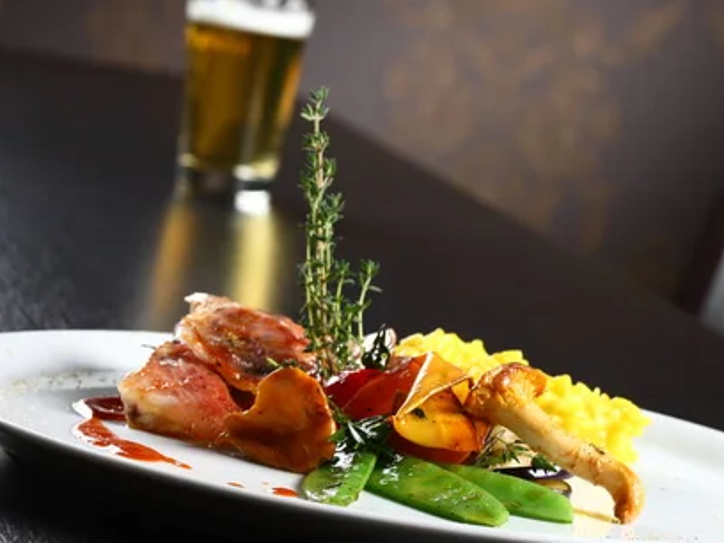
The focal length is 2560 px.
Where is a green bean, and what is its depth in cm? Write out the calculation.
Position in the image: (435, 492)
Opposite edges: (373, 471), (508, 517)
Size in the image = sqrt((508 - 373)**2 + (517 - 471)**2) = 143 px
True size ~ 4.1 cm
Distance = focal length * true size / size in the image = 2560 * 4.1 / 143 = 73.4 cm
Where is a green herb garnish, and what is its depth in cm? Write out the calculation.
Position in the image: (320, 258)
Opposite edges: (313, 94), (341, 371)
Size in the image = sqrt((341 - 313)**2 + (371 - 94)**2) = 278 px
True size ~ 9.0 cm
Distance = focal length * true size / size in the image = 2560 * 9.0 / 278 = 82.9 cm
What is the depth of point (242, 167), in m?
1.486
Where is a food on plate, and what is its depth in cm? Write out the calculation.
Position in the image: (378, 396)
Opposite edges: (176, 332), (641, 485)
Size in the image = sqrt((641 - 176)**2 + (485 - 332)**2) = 490 px
True size ~ 14.7 cm
Distance = focal length * true size / size in the image = 2560 * 14.7 / 490 = 76.8 cm
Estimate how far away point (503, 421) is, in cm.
75.5
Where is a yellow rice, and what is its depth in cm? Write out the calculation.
Position in the image: (554, 400)
Opposite edges: (407, 336), (637, 435)
Size in the image = sqrt((637 - 407)**2 + (435 - 336)**2) = 250 px
True size ~ 7.8 cm
Distance = focal length * true size / size in the image = 2560 * 7.8 / 250 = 79.9 cm
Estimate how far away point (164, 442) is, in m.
0.766
